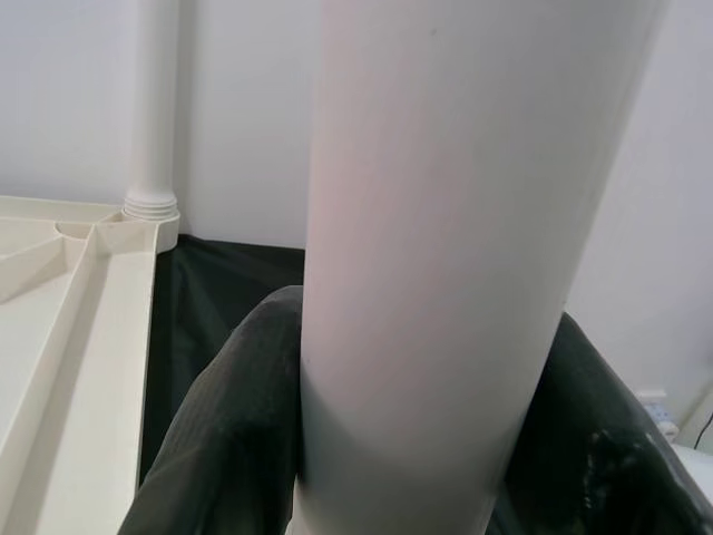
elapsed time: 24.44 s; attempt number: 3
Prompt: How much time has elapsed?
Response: 24.44 s

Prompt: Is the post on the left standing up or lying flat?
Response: Standing up

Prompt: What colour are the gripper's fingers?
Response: The gripper's fingers are black or very dark grey.

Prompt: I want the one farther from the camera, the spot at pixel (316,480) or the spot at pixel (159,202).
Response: the spot at pixel (159,202)

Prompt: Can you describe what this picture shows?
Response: A thick white cylinder sits between two dark gripper fingers, with an off-white ribbed plastic panel and a white post standing on it at the left, against a pale wall.

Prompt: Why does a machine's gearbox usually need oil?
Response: Oil reduces friction and wear between the gears and helps carry heat away.

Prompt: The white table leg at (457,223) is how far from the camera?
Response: 5.1 cm

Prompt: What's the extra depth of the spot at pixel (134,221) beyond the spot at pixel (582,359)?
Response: 43.1 cm

